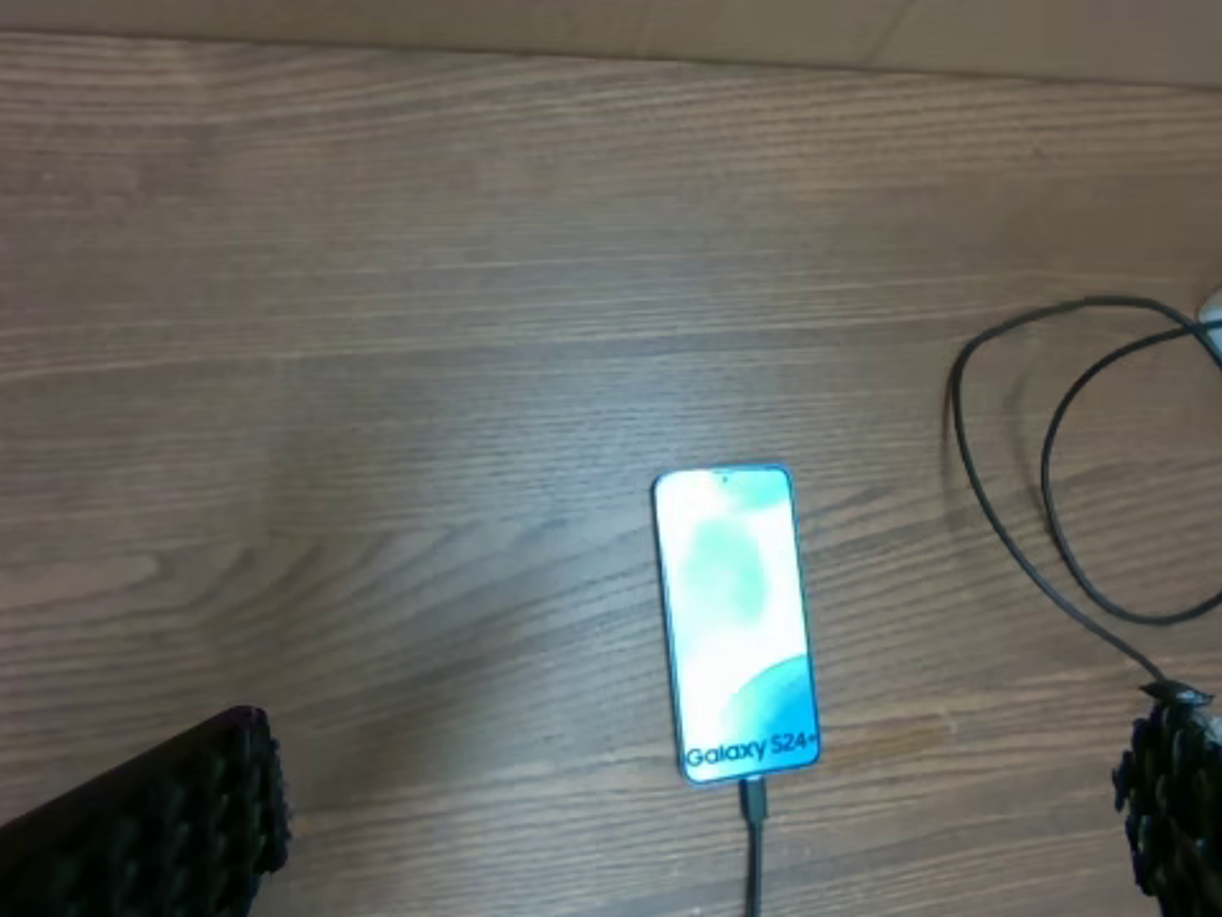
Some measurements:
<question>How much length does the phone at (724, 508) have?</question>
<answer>0.157 m</answer>
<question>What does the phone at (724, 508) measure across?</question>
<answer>0.074 m</answer>
